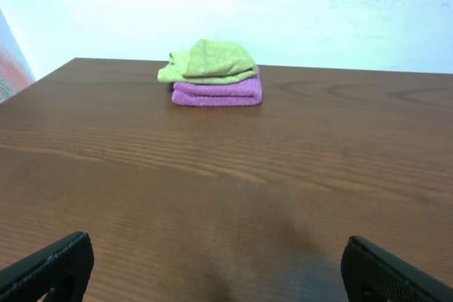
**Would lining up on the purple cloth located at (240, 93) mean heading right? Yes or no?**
yes

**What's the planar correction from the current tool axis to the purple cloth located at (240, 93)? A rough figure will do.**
right: 0.04 meters, then down: 0.04 meters

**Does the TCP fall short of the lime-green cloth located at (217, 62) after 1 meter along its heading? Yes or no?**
no

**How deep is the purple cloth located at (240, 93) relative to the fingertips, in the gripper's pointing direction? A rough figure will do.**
~0.38 meters

